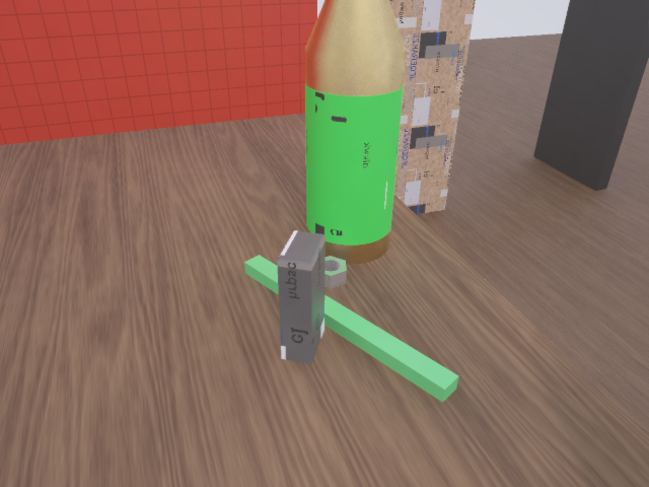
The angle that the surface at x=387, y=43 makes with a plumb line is 24°.
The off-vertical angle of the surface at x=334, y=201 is 0°.
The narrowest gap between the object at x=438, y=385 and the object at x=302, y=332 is 3 mm.
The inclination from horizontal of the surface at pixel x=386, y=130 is 90°.
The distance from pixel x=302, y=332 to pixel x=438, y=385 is 69 mm.
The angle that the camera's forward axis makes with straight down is 58°.
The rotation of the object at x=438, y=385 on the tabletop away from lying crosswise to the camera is 45°.
